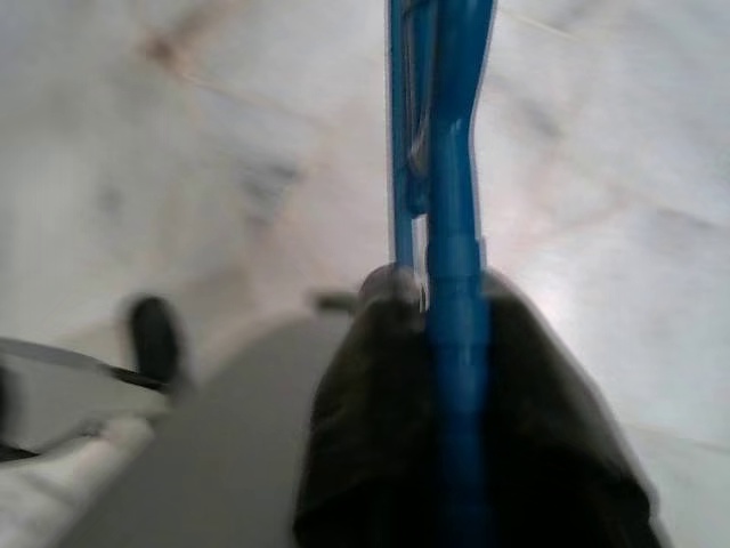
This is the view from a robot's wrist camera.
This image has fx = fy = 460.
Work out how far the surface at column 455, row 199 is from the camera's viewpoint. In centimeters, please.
about 7.0 cm
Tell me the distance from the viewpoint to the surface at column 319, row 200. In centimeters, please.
about 58.6 cm
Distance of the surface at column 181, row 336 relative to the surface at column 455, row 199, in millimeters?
about 571 mm
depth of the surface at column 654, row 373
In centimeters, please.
about 55.6 cm
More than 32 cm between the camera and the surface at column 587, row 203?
yes
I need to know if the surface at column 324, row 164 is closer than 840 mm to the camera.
yes
